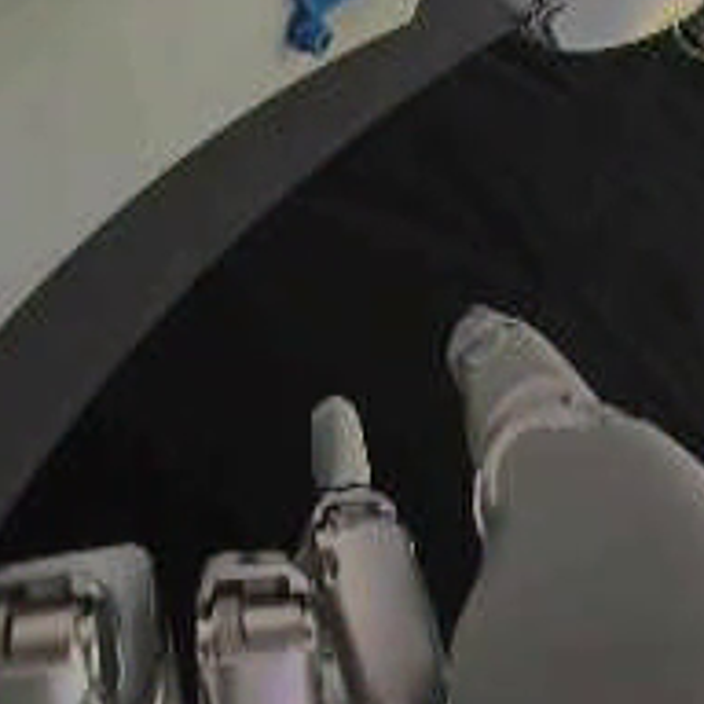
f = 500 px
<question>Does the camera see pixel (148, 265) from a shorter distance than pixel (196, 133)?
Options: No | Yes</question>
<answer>No</answer>
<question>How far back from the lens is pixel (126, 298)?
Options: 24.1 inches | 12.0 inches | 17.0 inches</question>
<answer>12.0 inches</answer>
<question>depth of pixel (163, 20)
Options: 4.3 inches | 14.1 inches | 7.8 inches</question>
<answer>7.8 inches</answer>
